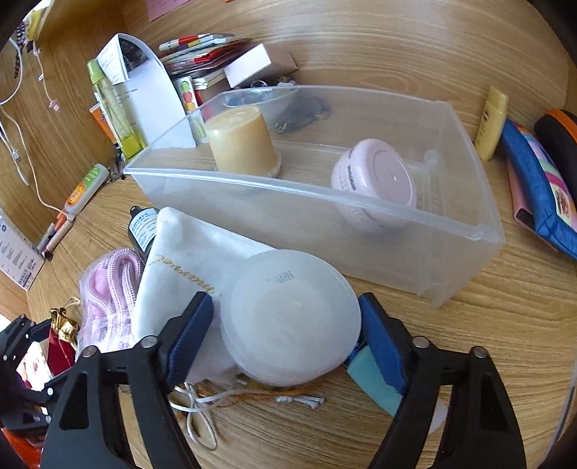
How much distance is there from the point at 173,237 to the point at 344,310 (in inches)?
4.09

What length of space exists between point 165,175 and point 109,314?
112 mm

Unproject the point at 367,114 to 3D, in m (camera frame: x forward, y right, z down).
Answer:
(0.192, 0.079, -0.118)

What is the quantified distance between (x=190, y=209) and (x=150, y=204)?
11.8cm

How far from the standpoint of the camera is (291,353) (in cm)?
8.5

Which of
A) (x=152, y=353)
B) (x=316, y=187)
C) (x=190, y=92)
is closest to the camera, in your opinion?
(x=152, y=353)

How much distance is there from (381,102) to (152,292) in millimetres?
234

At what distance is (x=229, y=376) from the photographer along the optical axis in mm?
102

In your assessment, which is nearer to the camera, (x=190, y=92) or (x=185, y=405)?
(x=185, y=405)

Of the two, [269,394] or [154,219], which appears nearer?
[269,394]

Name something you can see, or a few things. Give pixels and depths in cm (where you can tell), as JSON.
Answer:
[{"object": "blue pouch", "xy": [544, 192]}, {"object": "orange-rimmed case", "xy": [566, 141]}, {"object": "pink round case", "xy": [375, 185], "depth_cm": 12.1}, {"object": "yellow tube", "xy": [491, 122]}, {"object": "round frosted plastic container", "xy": [291, 321], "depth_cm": 9.2}, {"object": "white cloth pouch", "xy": [184, 273], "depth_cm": 11.6}]

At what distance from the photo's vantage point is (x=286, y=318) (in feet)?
0.305

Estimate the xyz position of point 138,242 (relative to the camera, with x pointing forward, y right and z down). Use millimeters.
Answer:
(147, -115, 6)

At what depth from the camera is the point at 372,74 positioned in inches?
9.30

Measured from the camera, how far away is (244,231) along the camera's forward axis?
156 millimetres

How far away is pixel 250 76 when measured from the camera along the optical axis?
23.5 cm

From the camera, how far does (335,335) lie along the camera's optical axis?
0.090m

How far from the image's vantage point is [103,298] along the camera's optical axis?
133 millimetres
